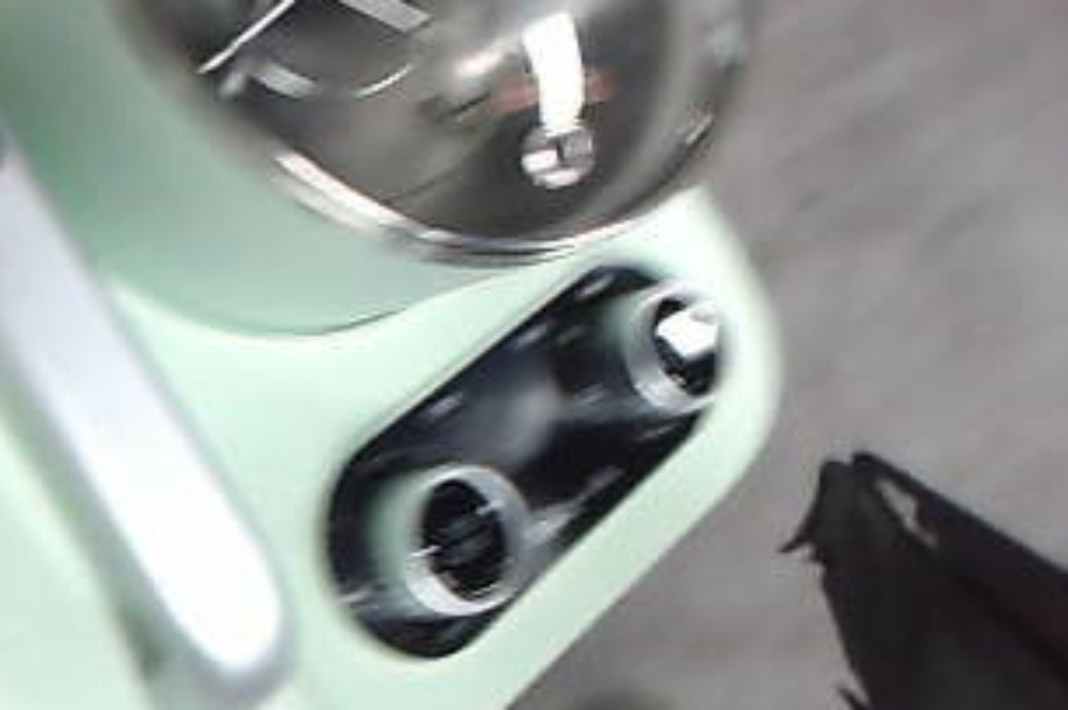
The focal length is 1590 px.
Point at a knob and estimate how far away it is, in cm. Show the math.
Pixel: (453, 529)
Edges: (369, 540), (534, 540)
Size in the image = 534 - 369 = 165 px
Real size: about 3.8 cm
Distance = focal length * real size / size in the image = 1590 * 3.8 / 165 = 36.6 cm
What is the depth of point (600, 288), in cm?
41.4
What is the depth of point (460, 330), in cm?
39.1
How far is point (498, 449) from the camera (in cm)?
38.4
